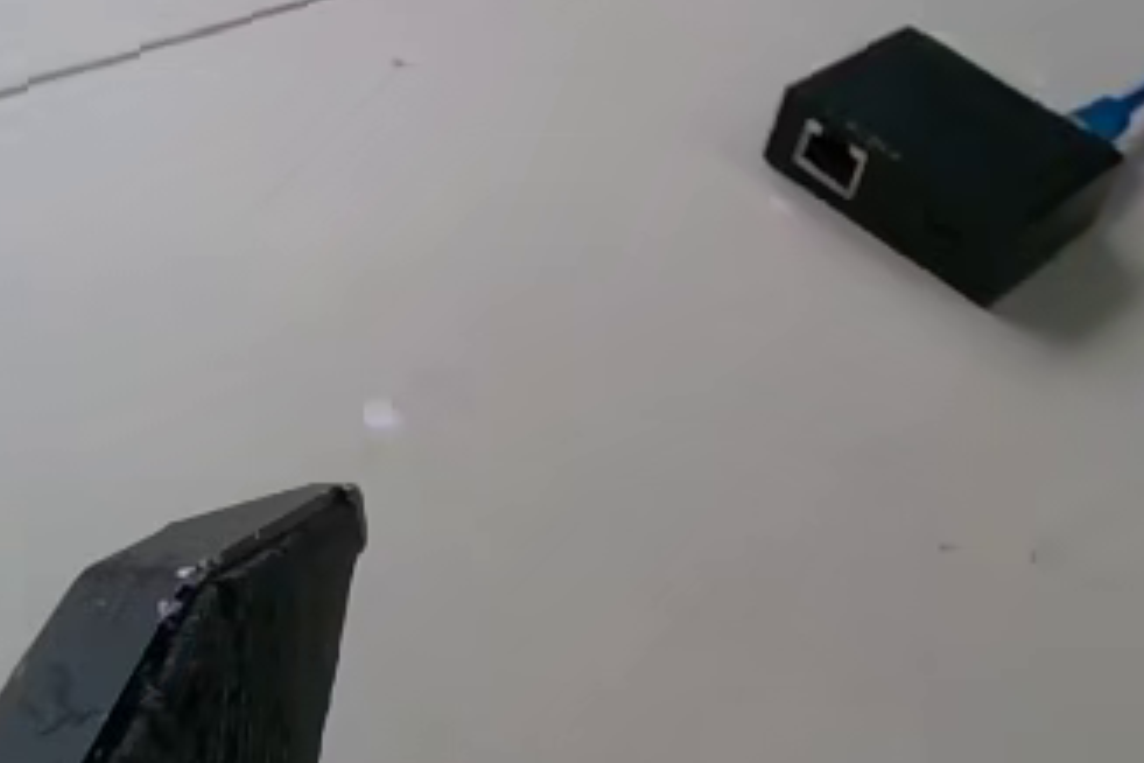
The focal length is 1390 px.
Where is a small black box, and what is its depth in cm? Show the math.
Location: (974, 180)
Edge pixels: (819, 75), (1066, 240)
Size in the image = √((1066 − 819)² + (240 − 75)²) = 297 px
Physical size ≈ 5.9 cm
Distance from the camera = focal length × physical size ÷ size in the image = 1390 × 5.9 ÷ 297 = 27.6 cm
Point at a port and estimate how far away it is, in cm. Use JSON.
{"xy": [827, 159], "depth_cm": 27.0}
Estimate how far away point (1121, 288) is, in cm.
27.7
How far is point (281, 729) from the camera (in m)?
0.083
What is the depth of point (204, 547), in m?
0.080
